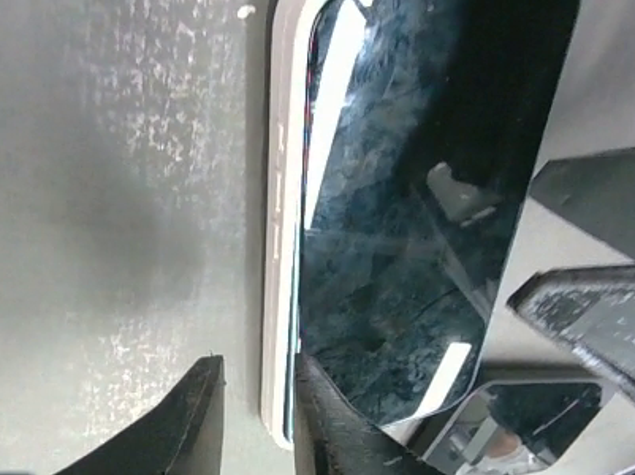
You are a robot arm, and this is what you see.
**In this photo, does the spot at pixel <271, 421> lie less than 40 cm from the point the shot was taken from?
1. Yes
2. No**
1

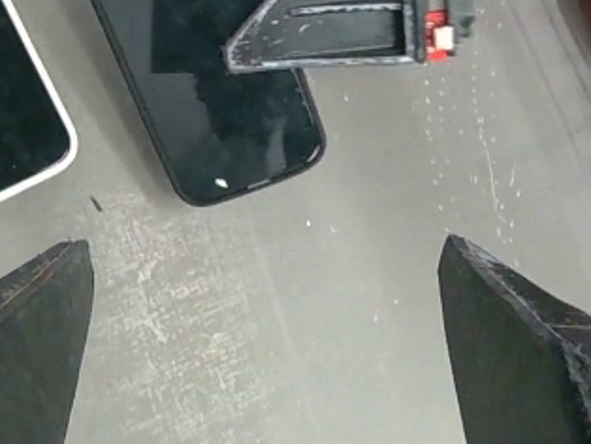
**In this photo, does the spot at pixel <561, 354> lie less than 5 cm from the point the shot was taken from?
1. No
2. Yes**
1

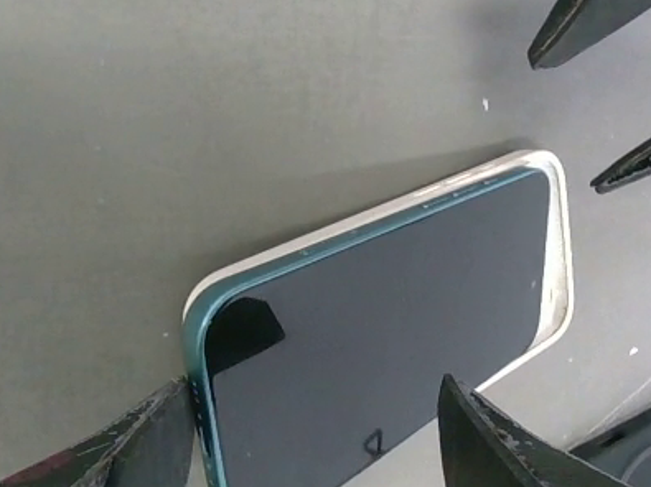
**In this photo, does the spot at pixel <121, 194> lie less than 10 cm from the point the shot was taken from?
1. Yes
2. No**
2

